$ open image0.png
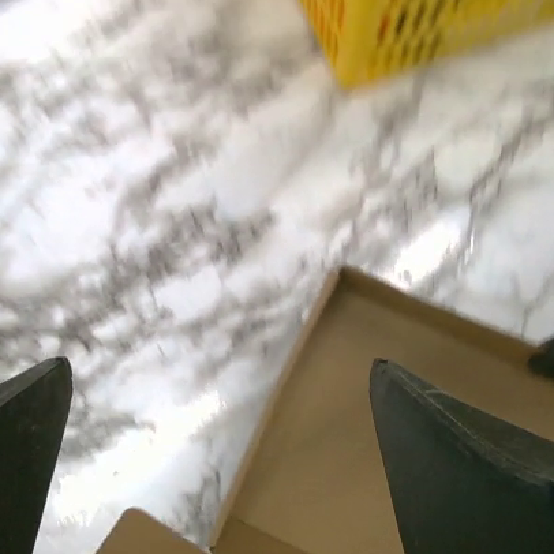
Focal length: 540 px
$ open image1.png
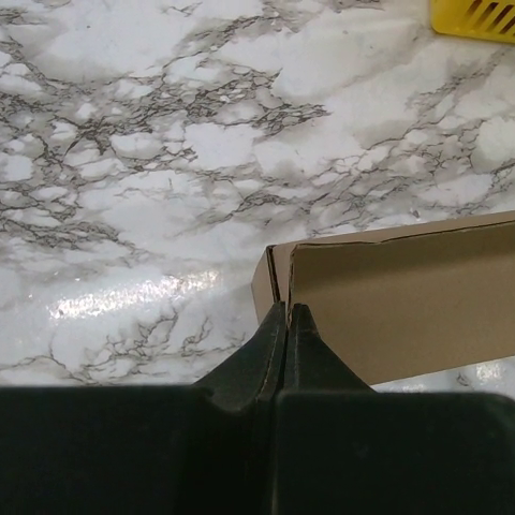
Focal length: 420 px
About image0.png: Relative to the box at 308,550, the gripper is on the left.
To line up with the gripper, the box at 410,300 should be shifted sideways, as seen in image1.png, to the left.
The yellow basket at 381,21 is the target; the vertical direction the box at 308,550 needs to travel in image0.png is up.
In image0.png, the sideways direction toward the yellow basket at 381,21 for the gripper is right.
